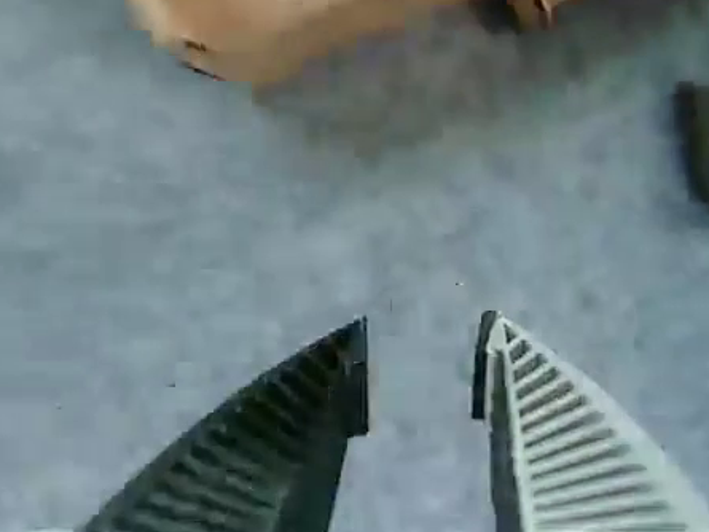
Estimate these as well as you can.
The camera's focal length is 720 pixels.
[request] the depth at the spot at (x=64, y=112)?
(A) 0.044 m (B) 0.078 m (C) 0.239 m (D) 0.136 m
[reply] (C)
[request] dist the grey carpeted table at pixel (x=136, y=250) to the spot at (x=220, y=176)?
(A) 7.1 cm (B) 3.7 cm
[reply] (B)
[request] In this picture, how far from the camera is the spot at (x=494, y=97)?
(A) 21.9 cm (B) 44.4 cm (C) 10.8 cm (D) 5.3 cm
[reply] (A)
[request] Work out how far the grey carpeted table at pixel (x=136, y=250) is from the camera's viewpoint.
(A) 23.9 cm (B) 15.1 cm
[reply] (A)
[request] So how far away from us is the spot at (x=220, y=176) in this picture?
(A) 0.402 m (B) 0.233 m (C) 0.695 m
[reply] (B)
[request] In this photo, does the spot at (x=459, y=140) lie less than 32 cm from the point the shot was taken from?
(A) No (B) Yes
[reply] (B)
